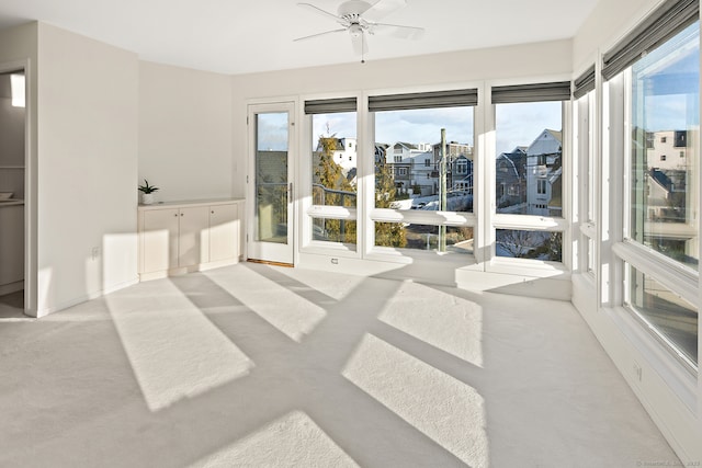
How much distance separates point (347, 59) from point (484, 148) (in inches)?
73.8

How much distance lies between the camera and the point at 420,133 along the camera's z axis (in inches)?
205

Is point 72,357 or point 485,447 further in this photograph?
point 72,357

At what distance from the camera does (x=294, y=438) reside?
6.84ft

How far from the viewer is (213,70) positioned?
5.79 m

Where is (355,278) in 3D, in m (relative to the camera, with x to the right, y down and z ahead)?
(0.06, 0.53, 5.27)

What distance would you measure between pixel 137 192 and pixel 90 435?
3446 millimetres

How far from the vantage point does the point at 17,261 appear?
15.4ft

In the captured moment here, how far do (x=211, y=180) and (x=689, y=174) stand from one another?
206 inches

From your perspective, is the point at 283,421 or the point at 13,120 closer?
the point at 283,421

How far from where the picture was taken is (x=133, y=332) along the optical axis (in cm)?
347

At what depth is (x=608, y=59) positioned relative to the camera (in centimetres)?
314

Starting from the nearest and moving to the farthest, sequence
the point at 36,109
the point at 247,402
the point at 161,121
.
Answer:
1. the point at 247,402
2. the point at 36,109
3. the point at 161,121

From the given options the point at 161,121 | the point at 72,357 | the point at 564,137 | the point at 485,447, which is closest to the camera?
the point at 485,447

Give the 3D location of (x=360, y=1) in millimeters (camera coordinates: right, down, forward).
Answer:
(66, -1643, 3184)

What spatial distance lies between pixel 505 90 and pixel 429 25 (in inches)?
45.4

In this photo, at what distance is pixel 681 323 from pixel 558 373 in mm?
750

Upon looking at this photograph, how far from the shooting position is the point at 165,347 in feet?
10.4

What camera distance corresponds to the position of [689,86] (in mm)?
2225

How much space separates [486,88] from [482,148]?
624 millimetres

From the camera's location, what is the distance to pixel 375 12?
10.5 ft

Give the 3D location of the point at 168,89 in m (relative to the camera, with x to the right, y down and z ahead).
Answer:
(-2.23, -1.77, 5.51)

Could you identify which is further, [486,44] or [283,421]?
[486,44]
